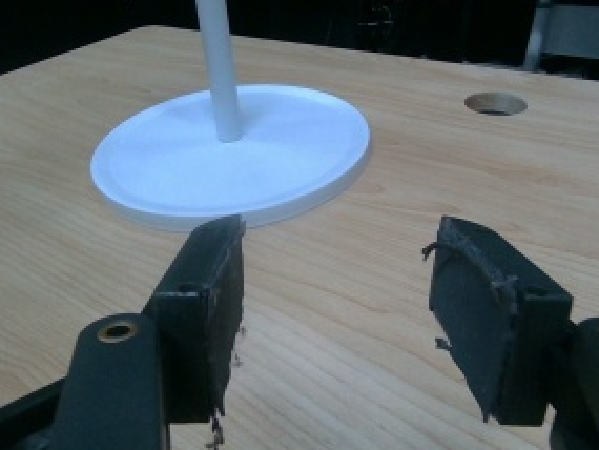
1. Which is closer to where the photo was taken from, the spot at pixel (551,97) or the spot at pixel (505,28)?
The spot at pixel (551,97) is nearer.
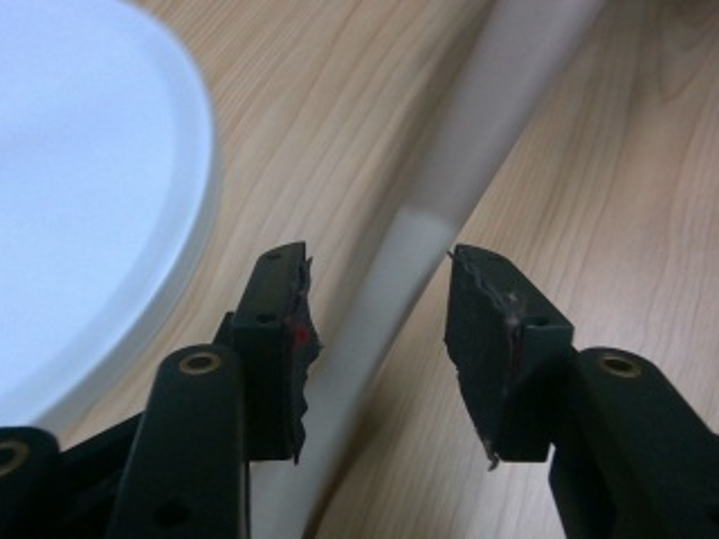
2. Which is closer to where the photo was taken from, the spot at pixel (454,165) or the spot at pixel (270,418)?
The spot at pixel (270,418) is nearer.
